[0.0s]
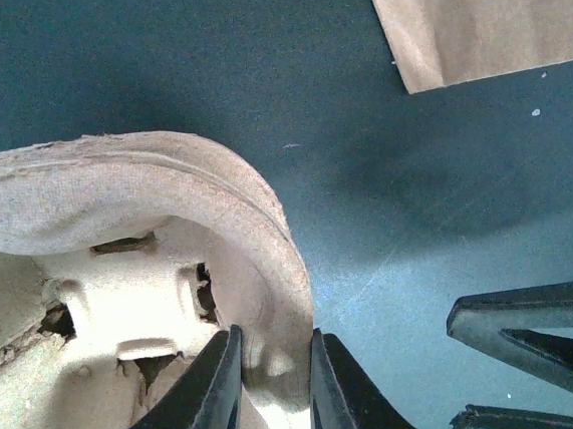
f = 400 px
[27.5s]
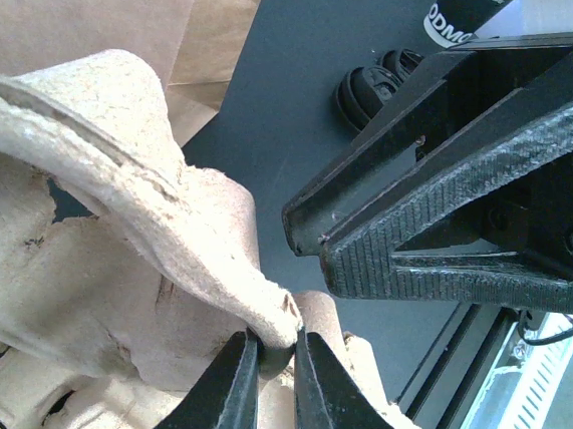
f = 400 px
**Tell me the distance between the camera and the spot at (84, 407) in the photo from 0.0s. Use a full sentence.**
The z-distance from the camera to the spot at (84, 407) in the photo from 0.0s is 133mm.

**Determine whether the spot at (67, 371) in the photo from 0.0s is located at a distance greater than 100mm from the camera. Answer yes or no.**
Yes

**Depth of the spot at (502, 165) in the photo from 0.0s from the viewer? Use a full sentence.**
The spot at (502, 165) in the photo from 0.0s lies at roughly 197mm from the camera.

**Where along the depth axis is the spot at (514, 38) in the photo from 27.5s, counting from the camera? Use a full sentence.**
From where the picture was taken, the spot at (514, 38) in the photo from 27.5s is about 127mm away.

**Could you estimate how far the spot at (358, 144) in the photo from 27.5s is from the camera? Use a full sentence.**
Relative to the camera, the spot at (358, 144) in the photo from 27.5s sits at a depth of 118mm.

